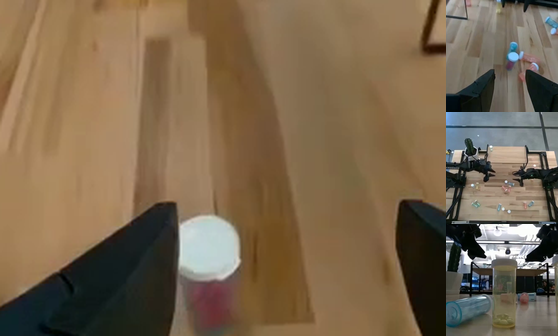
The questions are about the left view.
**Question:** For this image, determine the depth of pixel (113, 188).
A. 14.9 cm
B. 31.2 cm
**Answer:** B.

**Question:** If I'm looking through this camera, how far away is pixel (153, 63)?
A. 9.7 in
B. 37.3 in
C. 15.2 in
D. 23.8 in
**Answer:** C.

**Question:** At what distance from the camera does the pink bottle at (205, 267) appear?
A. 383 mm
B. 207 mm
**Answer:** B.

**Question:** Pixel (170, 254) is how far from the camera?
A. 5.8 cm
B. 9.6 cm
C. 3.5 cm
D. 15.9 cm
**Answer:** B.

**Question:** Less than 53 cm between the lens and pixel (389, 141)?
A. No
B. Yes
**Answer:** B.

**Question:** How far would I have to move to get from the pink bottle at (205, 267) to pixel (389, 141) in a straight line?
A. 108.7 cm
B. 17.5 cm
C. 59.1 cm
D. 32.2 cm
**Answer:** B.

